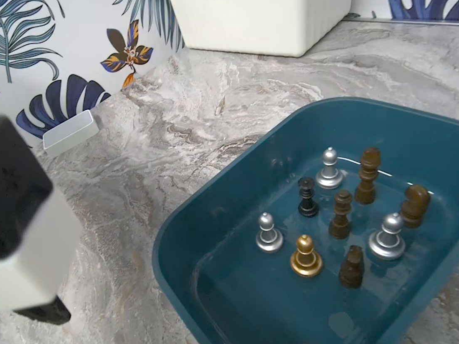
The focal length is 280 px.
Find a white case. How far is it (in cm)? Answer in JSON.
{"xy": [257, 14], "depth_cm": 47.6}
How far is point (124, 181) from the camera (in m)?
0.412
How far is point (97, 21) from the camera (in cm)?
63.0
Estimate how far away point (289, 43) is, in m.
0.473
